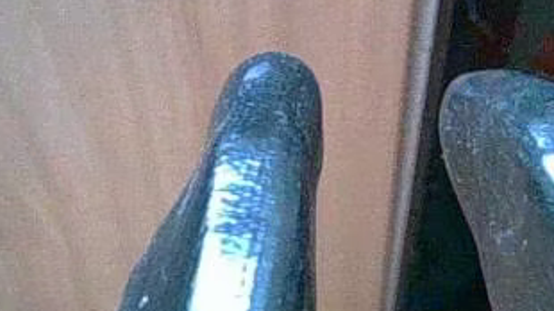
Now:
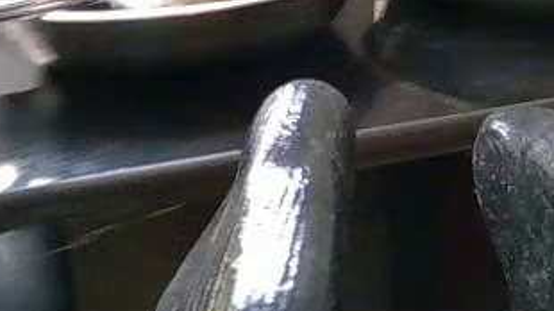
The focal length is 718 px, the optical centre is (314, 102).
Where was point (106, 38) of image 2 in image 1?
out of view
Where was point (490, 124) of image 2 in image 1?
on the gripper
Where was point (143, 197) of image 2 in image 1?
out of view
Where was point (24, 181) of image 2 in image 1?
out of view
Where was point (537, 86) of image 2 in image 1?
out of view
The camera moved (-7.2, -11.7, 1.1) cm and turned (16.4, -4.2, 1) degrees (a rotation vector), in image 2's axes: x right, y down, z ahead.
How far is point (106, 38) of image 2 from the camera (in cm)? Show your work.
Same point in image 1: out of view, so can't triangulate
Depth by eye ≈ 25.7 cm
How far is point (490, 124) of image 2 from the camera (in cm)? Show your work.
Same point in image 1: it moves with the camera, so can't triangulate
Depth by eye ≈ 9.7 cm
